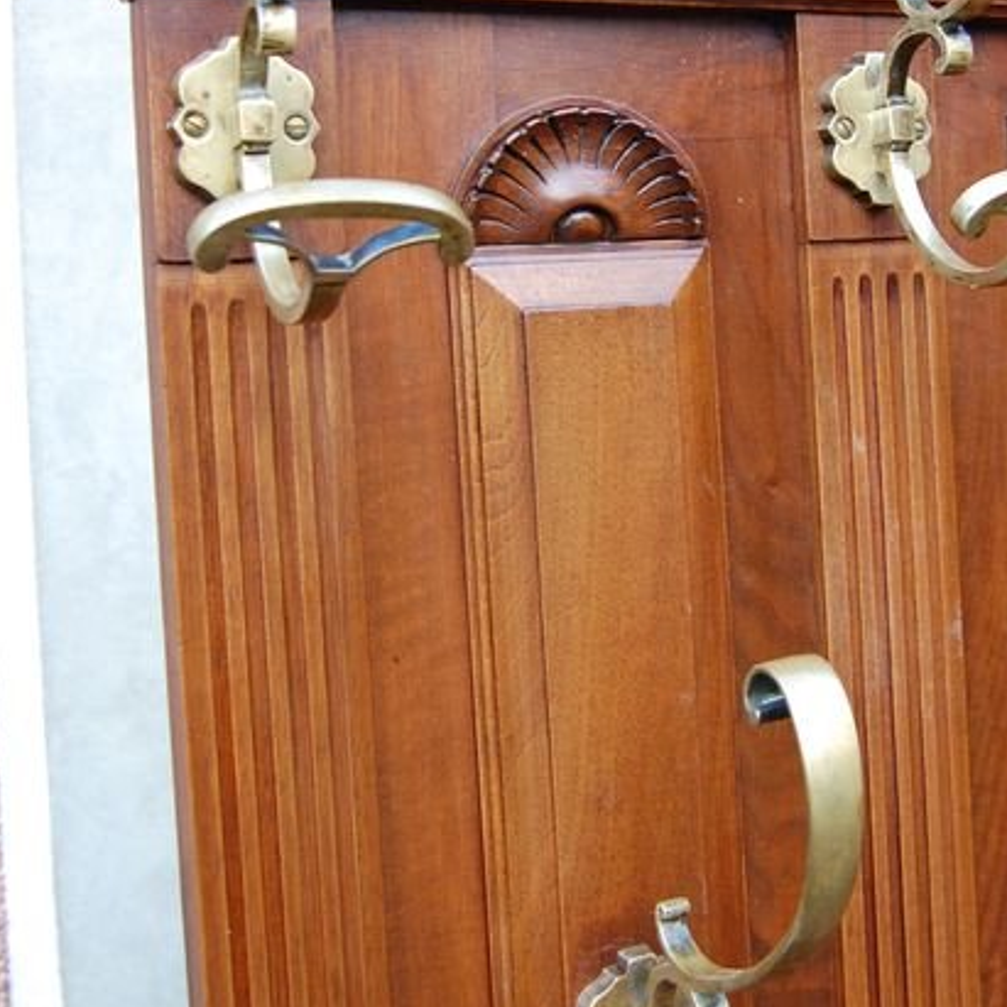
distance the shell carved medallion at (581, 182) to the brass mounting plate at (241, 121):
18.0 cm
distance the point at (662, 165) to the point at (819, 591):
23.0 cm
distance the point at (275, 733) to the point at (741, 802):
24.5 cm
